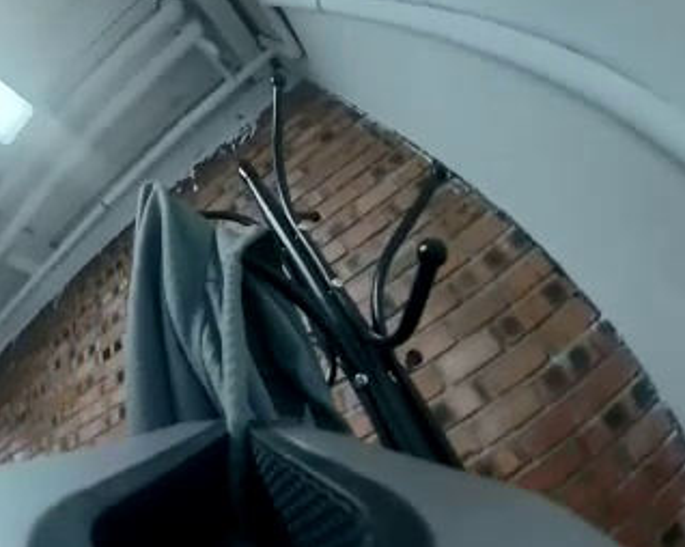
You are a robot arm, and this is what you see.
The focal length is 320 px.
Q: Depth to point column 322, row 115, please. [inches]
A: 40.8 inches.
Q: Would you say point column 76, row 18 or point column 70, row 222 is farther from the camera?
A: Point column 70, row 222.
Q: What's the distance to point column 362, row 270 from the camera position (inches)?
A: 29.4 inches.
